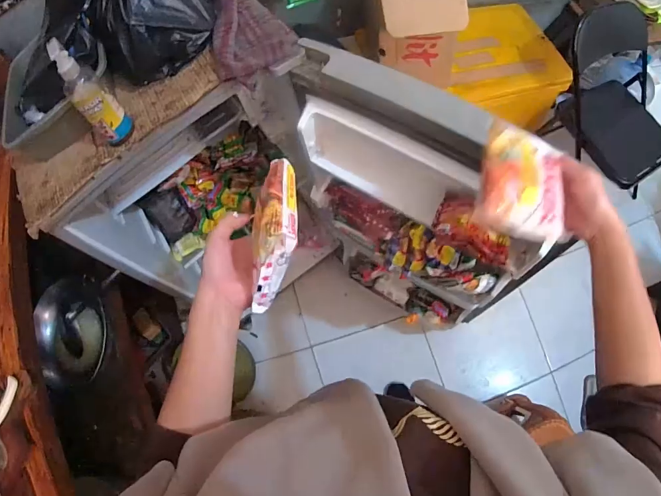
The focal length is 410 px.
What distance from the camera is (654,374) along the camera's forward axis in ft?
1.010

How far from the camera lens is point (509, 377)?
1.384 meters

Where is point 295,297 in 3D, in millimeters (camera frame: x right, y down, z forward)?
(-133, 187, 1548)

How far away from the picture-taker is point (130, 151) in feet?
1.829

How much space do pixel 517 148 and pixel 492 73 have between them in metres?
1.043

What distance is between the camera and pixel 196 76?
22.42 inches

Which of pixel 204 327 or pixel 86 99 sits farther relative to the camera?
pixel 86 99

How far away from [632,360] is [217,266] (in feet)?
1.471

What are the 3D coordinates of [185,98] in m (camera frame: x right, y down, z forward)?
(-0.221, -0.221, 0.558)

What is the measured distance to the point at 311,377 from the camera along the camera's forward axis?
144.3 centimetres

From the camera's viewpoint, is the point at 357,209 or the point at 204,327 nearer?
the point at 204,327

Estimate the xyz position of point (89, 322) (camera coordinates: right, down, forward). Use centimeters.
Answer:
(-67.5, 21.2, 98.5)

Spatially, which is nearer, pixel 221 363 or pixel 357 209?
pixel 221 363

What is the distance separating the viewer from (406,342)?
4.892ft

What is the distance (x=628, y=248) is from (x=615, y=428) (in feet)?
0.614

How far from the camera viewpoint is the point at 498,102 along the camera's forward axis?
1268mm

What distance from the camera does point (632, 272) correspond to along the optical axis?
339 mm

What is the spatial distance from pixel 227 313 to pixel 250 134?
826 mm

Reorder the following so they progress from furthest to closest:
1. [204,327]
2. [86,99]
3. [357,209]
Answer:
[357,209] → [86,99] → [204,327]

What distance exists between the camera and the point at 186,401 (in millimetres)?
401

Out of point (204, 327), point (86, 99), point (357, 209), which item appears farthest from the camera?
point (357, 209)

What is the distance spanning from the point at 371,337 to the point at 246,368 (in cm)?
48.4

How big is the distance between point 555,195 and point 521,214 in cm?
5.5
